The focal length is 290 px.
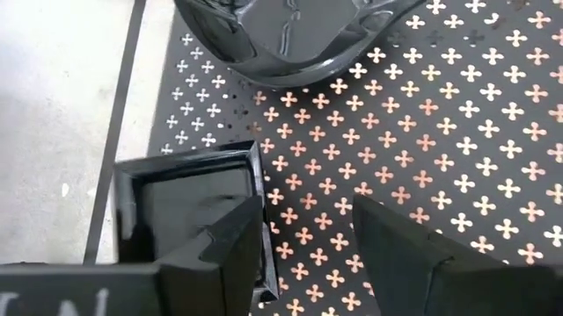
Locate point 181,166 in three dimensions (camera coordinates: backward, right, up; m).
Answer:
(-0.129, -0.047, -0.003)

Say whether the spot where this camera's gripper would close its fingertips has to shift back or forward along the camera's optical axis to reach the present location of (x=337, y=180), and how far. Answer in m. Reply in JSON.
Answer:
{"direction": "forward", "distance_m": 0.020}

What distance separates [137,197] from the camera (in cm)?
13.2

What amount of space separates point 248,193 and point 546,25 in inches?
5.58

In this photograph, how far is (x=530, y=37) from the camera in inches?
4.52

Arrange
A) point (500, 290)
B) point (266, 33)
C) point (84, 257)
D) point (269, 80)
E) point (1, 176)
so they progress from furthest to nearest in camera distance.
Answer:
point (1, 176), point (84, 257), point (266, 33), point (269, 80), point (500, 290)

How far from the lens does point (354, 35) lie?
0.388 ft

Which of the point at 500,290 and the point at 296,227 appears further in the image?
the point at 296,227

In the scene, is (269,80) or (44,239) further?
(44,239)

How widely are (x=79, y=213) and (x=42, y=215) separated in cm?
22.3

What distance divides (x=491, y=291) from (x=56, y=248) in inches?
69.11

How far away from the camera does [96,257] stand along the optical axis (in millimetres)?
1283

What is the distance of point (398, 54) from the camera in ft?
0.425

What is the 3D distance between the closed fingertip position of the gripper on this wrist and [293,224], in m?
0.025

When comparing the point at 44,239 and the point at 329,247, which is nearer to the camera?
the point at 329,247

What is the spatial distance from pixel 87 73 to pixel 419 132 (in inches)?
69.20

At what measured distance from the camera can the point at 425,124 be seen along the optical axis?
0.122 meters

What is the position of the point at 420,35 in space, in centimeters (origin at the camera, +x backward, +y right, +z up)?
(-12.8, 6.2, 5.7)

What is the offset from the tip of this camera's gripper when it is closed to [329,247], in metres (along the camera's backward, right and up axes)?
(-0.017, 0.010, -0.020)

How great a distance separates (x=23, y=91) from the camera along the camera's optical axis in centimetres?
153.0

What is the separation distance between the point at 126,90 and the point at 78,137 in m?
0.340

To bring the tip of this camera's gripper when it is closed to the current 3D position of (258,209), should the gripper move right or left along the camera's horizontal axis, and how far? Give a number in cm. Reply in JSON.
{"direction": "left", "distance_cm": 1.8}

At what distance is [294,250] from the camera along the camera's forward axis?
0.426 feet

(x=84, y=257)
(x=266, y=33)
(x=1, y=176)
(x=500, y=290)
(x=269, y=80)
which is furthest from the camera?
(x=1, y=176)

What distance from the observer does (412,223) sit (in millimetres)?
79

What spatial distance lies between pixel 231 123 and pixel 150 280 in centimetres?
11.7

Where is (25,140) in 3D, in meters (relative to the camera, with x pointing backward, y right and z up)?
(-1.479, -1.360, 0.109)
